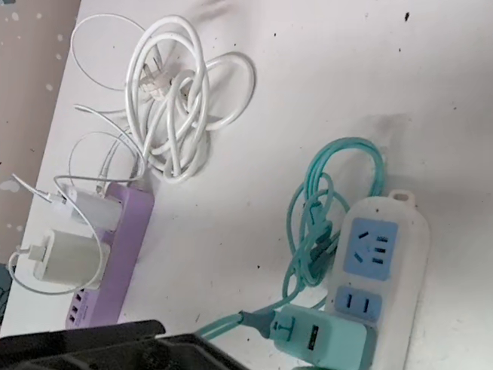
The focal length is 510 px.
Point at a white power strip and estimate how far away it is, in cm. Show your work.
Position in the image: (373, 283)
Edges: (326, 305), (412, 323)
Apparent size = √((412 - 326)² + (323 - 305)²) = 88 px
Physical size ≈ 5.5 cm
Distance from the camera = focal length × physical size / apparent size = 510 × 5.5 / 88 = 31.9 cm
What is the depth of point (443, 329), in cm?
30.5
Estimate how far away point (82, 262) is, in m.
0.497
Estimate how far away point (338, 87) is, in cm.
39.9
